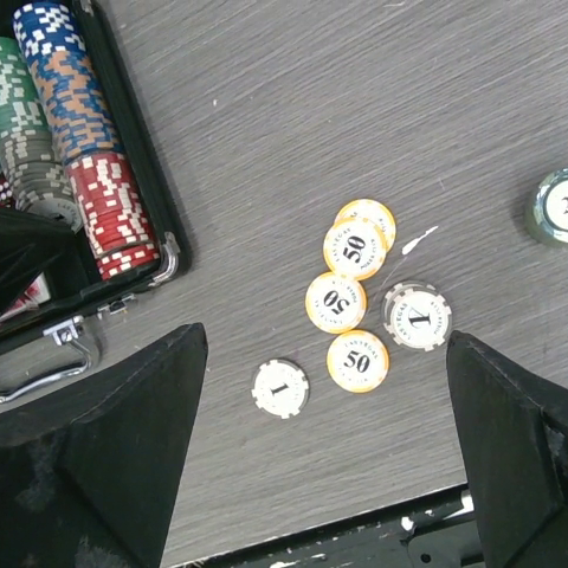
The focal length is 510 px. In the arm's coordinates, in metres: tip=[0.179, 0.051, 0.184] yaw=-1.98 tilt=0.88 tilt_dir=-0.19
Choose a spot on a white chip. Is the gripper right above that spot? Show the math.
White chip: at (279, 391)
Spot straight below the gripper: (398, 305)
Offset right in the image ≈ -0.079 m
Offset up in the image ≈ -0.059 m
Image right, in the arm's axes = (cos(yaw), sin(yaw)) = (cos(-1.98), sin(-1.98)) = (-0.398, -0.917)
Image up, in the arm's axes = (-sin(yaw), cos(yaw)) = (0.917, -0.398)
Move = offset right * image right + offset up * image up = -0.079 * (-0.398, -0.917) + (-0.059) * (0.917, -0.398) = (-0.023, 0.096) m
New position = tip + move = (0.179, 0.051) + (-0.023, 0.096) = (0.156, 0.147) m
Length of the move = sqrt((-0.023)^2 + 0.096^2) = 0.099 m
Lined up (within 0.02 m)? 0.099 >= 0.02, so no
